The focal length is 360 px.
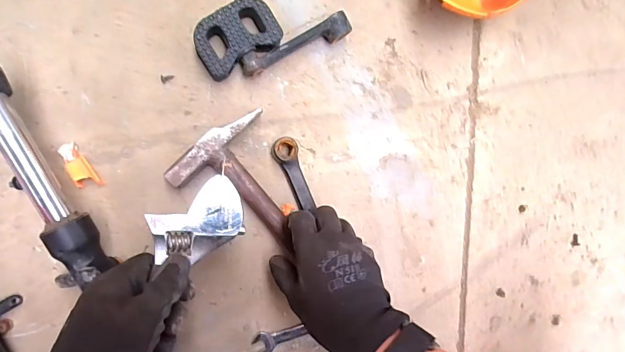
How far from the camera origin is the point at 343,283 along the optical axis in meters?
0.305

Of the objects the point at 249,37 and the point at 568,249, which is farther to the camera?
the point at 568,249

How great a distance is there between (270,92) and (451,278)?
313 mm

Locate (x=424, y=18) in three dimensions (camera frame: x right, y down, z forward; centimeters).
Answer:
(12.9, -18.4, 44.4)

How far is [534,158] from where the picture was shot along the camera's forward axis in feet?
1.573

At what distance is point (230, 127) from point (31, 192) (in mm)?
191

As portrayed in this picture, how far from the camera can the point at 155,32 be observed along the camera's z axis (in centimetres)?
37.9

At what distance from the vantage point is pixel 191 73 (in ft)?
1.266

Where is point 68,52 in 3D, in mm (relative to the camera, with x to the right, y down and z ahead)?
(-255, -129, 362)

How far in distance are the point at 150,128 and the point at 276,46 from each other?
160 millimetres

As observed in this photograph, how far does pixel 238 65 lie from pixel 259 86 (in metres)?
0.032

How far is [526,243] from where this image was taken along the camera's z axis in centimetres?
47.9

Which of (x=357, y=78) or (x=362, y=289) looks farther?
(x=357, y=78)

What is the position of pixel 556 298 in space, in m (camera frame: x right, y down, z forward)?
(0.314, 0.159, 0.492)

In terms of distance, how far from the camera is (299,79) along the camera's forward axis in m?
0.413

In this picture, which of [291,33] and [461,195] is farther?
[461,195]

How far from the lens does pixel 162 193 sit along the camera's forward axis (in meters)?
0.379

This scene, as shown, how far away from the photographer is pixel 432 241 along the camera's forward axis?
448 millimetres

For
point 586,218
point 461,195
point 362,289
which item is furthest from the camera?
point 586,218

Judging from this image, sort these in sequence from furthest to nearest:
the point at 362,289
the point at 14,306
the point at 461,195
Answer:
the point at 461,195 > the point at 14,306 > the point at 362,289

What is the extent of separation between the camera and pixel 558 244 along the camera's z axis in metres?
0.491

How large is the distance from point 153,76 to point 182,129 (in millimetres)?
64

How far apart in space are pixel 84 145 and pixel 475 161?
1.473ft
